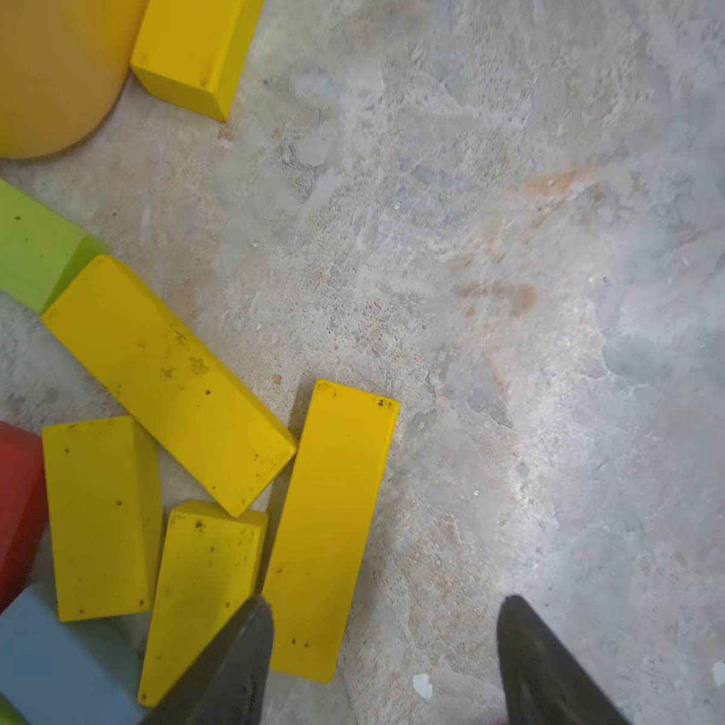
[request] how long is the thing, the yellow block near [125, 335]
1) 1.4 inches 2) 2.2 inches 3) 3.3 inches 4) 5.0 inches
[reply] 3)
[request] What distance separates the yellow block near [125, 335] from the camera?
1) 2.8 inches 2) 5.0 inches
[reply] 2)
